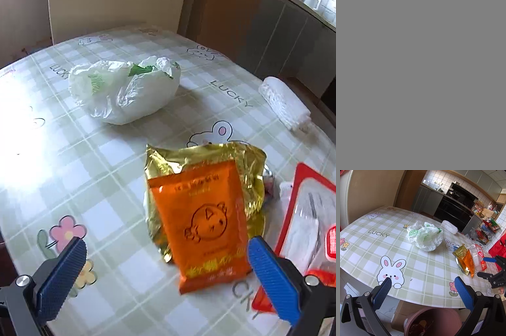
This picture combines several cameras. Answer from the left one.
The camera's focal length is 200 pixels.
Prompt: Tell me if the crumpled white plastic bag at (125, 87) is farther away than the white rolled cloth at (284, 104).
Response: no

Prompt: Tell me if the surface at (25, 37) is farther away than the surface at (56, 126).
Response: yes

Prompt: Tell me if the surface at (305, 57) is farther away than the surface at (269, 331).
Response: yes

Prompt: Tell me if the surface at (308, 49) is farther away than the surface at (222, 275).
Response: yes

Prompt: How far off is the surface at (310, 99) from whoever took this picture? [cm]
Response: 150.7 cm

